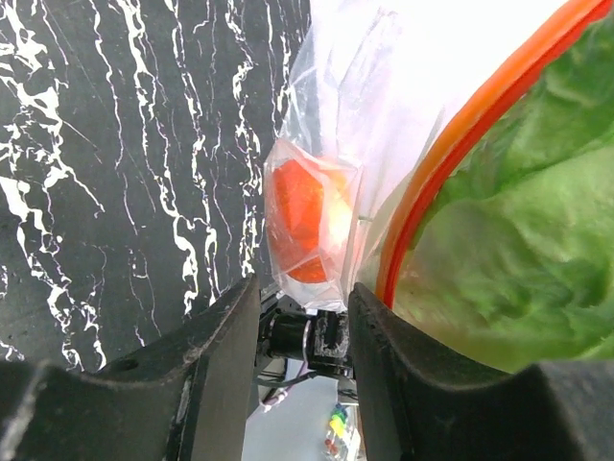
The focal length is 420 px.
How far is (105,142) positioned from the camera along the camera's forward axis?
1.082ft

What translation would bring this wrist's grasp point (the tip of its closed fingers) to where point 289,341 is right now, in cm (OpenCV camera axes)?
(-2.1, 12.3, 38.7)

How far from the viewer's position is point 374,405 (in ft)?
0.27

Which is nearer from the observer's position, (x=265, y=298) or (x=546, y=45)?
(x=546, y=45)

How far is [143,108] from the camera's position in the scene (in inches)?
14.36

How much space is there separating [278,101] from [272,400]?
423 millimetres

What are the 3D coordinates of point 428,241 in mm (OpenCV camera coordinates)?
(39, 4, 132)

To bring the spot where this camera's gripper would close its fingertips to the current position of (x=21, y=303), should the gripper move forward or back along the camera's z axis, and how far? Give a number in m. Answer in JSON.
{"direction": "forward", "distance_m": 0.124}

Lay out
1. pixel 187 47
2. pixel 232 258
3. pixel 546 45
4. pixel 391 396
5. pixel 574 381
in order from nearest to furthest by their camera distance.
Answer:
pixel 574 381
pixel 391 396
pixel 546 45
pixel 187 47
pixel 232 258

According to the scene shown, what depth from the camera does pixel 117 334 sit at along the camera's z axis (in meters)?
0.34

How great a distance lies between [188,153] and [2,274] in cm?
20.5

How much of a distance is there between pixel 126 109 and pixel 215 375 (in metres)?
0.33

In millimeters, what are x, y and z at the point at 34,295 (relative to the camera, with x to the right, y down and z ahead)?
(-187, 44, 281)

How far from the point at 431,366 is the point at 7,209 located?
0.29 meters

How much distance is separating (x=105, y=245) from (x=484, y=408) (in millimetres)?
343

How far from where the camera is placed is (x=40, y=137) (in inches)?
11.13

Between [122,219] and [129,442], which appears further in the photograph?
[122,219]

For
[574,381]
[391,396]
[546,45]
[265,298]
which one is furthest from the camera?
[265,298]

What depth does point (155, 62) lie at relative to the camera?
0.38m

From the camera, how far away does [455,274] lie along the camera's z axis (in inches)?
5.08

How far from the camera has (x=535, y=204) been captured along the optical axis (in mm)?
112

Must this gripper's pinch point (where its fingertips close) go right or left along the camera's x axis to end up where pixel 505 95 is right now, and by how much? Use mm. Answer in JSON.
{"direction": "right", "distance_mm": 51}

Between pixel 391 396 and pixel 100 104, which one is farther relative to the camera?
pixel 100 104

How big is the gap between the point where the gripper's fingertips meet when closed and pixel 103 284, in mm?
244

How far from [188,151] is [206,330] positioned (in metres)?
0.36

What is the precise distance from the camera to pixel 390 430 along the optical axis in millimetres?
66

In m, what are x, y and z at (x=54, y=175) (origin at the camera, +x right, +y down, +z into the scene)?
(-0.179, -0.039, 0.293)
